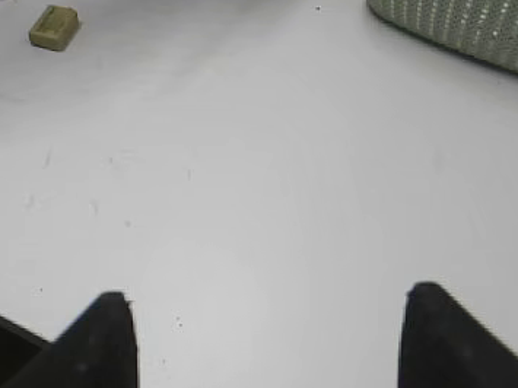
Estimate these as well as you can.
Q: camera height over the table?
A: around 33.5 cm
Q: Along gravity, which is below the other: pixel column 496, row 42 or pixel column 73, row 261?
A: pixel column 73, row 261
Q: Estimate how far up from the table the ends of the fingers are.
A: around 22.3 cm
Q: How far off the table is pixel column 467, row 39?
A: around 1.9 cm
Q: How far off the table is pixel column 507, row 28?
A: around 3.9 cm
